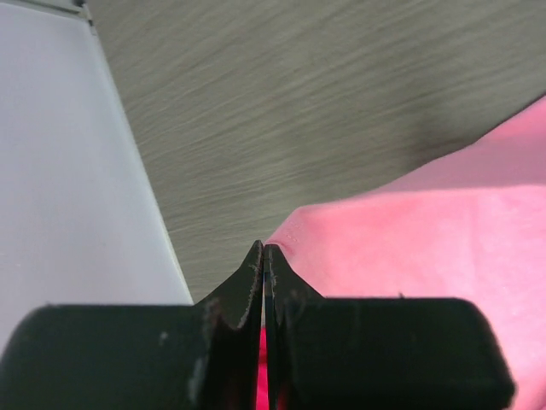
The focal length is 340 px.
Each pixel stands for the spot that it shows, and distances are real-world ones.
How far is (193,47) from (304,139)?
165mm

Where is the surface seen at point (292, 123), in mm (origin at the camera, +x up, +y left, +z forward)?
(83, -18, 333)

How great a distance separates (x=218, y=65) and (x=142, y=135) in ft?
0.49

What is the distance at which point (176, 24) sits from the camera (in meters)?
0.37

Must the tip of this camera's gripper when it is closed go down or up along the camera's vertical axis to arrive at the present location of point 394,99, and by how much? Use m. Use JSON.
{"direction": "up", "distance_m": 0.109}

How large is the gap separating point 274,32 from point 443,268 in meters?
0.26

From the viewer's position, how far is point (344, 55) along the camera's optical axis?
0.963 feet

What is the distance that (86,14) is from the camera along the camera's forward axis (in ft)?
1.48

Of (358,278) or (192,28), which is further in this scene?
(192,28)

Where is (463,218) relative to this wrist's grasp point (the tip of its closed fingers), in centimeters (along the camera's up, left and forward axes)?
(0.9, -15.2, 11.2)

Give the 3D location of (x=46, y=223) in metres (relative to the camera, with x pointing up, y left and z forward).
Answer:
(-0.019, 0.264, 0.385)

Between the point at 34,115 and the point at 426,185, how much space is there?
0.44 m

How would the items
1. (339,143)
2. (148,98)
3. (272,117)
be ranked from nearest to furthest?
(339,143)
(272,117)
(148,98)

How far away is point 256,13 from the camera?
0.32 m

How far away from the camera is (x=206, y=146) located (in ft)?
1.28

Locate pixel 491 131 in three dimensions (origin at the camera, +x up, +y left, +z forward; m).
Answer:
(0.058, -0.167, 0.254)

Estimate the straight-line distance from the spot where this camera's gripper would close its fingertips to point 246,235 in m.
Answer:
0.25

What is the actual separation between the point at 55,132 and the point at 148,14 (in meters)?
0.18

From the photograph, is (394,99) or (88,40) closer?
(394,99)

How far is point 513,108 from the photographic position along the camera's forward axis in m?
0.25

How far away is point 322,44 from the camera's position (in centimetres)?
29.9

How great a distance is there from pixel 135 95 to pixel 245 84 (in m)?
0.17

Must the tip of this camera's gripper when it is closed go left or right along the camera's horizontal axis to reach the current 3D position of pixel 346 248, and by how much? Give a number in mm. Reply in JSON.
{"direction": "right", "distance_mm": 68}

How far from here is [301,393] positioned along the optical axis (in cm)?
3.1

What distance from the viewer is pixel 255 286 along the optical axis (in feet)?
0.31

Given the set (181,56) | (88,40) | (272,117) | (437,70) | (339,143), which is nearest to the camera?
(437,70)

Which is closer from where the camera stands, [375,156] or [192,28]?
[375,156]
